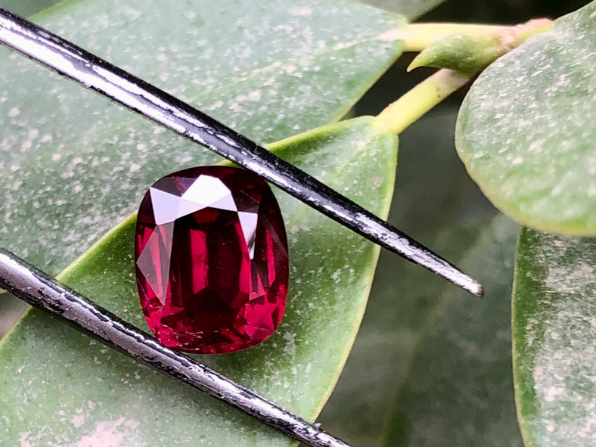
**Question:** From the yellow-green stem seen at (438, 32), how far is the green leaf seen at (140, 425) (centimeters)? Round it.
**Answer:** I get 3 cm.

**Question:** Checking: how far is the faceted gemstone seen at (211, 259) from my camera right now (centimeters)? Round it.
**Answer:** The camera is 6 cm from the faceted gemstone seen at (211, 259).

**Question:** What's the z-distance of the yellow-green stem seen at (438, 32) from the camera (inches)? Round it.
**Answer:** The yellow-green stem seen at (438, 32) sits about 3 in away.

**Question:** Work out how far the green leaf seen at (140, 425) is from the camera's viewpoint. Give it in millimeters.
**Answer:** Close to 63 mm.

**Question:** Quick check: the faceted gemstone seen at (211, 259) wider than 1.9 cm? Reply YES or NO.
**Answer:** NO.

